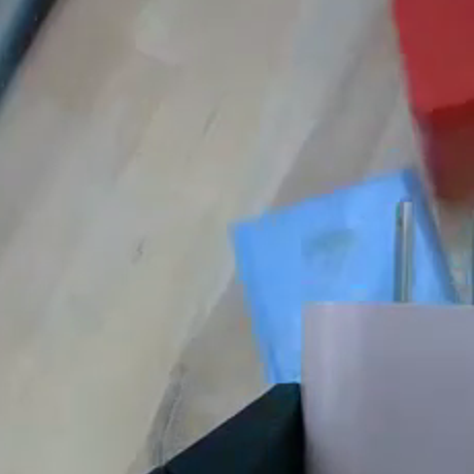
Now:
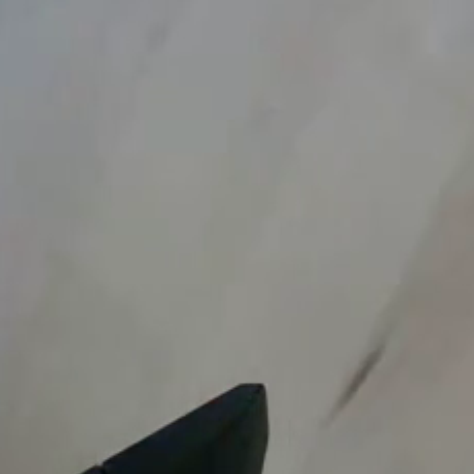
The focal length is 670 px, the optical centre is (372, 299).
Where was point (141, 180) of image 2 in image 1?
out of view
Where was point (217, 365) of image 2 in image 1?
out of view
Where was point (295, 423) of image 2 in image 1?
out of view
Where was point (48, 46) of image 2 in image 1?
out of view
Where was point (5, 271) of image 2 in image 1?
out of view
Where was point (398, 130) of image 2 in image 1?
out of view
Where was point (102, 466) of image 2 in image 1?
on the gripper
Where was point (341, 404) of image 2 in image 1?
out of view
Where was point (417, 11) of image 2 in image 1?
out of view
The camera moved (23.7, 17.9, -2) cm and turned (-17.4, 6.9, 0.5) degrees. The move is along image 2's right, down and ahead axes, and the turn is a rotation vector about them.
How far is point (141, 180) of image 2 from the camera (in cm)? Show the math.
Match in image 1: out of view, so can't triangulate
Estimated depth ≈ 20.2 cm
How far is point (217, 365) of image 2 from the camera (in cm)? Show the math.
Match in image 1: out of view, so can't triangulate
Estimated depth ≈ 20.8 cm
